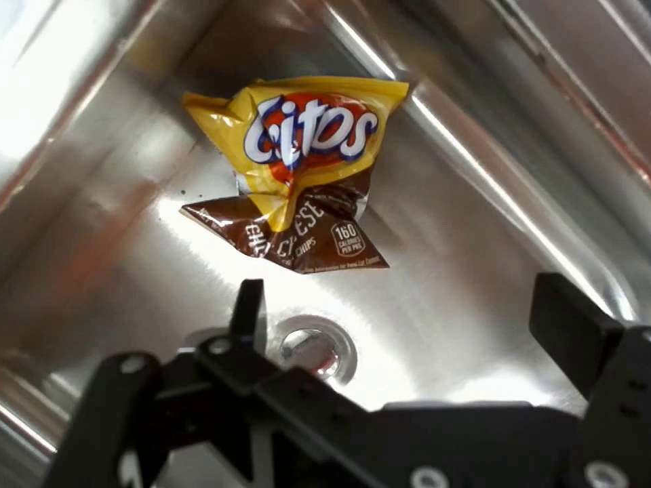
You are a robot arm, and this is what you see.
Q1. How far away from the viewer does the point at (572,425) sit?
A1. Depth: 9.1cm.

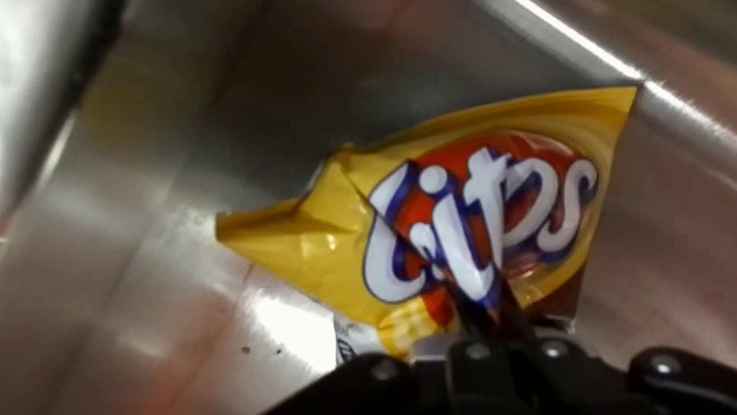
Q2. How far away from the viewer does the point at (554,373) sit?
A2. Depth: 11.9cm.

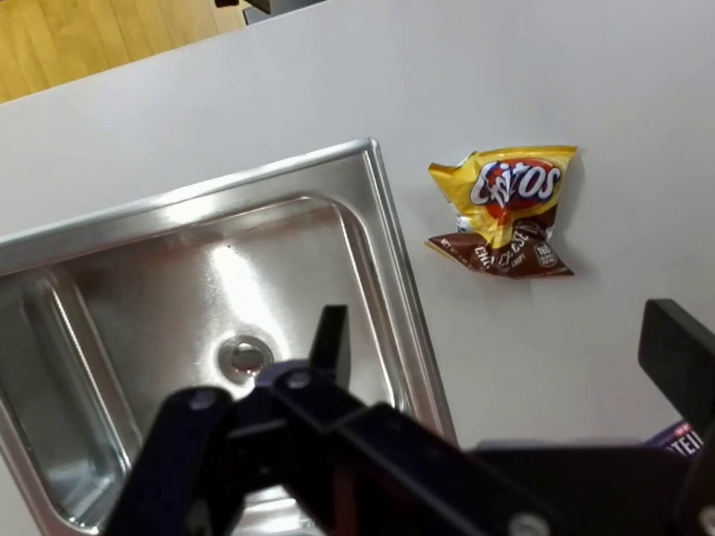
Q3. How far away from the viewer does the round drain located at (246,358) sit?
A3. Depth: 62.7cm.

